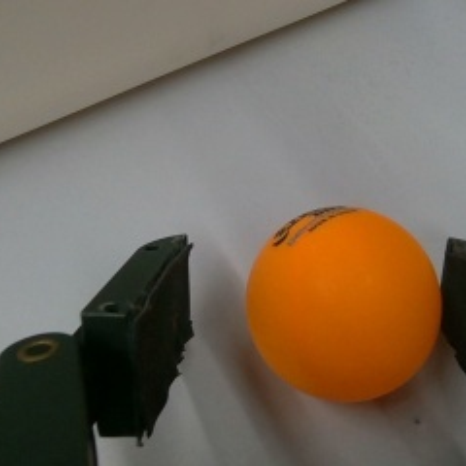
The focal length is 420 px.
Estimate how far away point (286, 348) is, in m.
0.08
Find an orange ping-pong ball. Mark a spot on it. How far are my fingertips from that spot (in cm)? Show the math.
Where the fingertips would meet: pixel (306, 257), depth ≈ 11.2 cm
Orange ping-pong ball: pixel (342, 301), depth ≈ 7.4 cm
Ahead = object depth - fingertip depth = 7.4 - 11.2 = -3.8 cm
Right of the fingertips ≈ 0.3 cm
Down from the fingertips ≈ 0.6 cm
Distance = √(ahead² + right² + down²) = √((-3.8)² + 0.3² + 0.6²) = 3.9 cm
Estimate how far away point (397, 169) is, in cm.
13.2
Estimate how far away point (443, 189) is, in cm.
12.8
